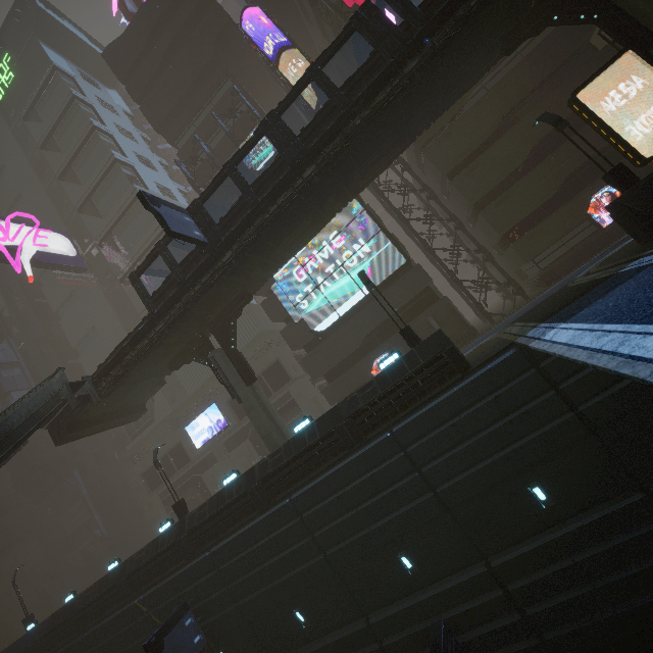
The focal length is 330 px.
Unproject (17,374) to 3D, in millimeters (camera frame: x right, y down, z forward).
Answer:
(-42834, 6726, 45312)

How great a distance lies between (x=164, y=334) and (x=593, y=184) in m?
27.3

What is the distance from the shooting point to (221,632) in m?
16.8

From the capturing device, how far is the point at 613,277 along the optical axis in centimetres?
1088

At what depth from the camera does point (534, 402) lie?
11.9 meters

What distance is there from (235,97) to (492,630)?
39513mm

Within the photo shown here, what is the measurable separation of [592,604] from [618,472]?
184 inches

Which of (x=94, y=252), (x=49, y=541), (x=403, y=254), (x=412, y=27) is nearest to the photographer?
(x=412, y=27)

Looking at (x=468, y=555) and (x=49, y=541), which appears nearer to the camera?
(x=468, y=555)

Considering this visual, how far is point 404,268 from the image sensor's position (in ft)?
77.6

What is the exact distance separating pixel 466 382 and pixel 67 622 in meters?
30.0

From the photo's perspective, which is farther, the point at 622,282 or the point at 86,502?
the point at 86,502

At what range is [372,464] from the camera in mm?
13891

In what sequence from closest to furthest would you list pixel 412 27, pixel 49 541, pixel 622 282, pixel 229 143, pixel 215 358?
pixel 622 282
pixel 412 27
pixel 215 358
pixel 229 143
pixel 49 541

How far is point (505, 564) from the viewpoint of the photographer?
12203 mm

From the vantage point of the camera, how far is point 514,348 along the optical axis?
12070 mm

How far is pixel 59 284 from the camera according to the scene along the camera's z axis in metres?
43.8

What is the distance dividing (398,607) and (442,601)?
192cm

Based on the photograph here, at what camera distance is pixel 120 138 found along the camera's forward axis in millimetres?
44719

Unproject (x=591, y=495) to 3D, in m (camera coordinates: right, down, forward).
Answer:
(9.28, 5.92, 11.44)

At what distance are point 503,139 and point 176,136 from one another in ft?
96.4

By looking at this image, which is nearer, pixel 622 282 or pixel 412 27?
pixel 622 282

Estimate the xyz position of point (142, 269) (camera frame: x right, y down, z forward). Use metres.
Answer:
(-10.80, -3.32, 19.14)
